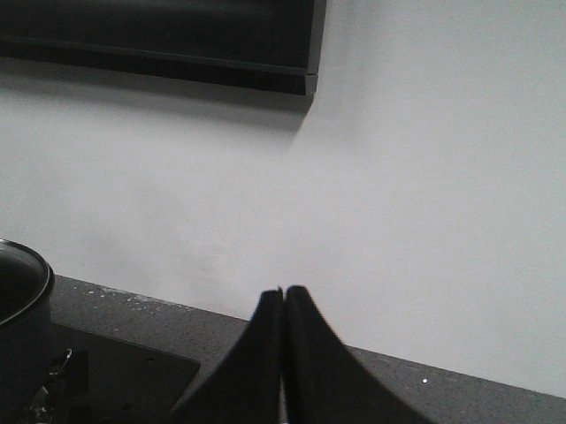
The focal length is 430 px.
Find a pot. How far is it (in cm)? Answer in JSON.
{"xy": [26, 276], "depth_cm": 35.7}
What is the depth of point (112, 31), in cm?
45.3
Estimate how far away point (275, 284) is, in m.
0.541
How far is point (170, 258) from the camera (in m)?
0.570
